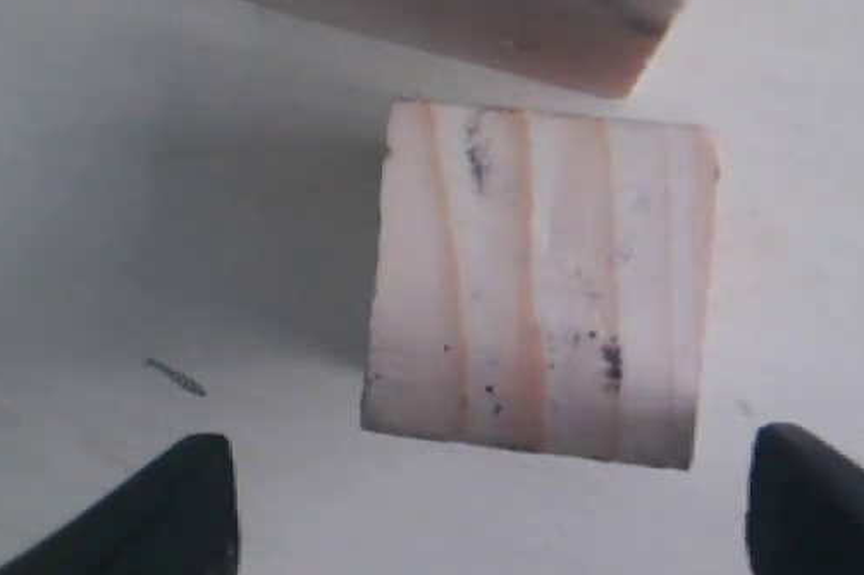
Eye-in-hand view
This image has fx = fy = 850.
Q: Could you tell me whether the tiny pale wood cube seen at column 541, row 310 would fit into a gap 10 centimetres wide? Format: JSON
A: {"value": true}
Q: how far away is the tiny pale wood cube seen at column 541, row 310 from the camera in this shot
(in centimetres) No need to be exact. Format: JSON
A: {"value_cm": 12}
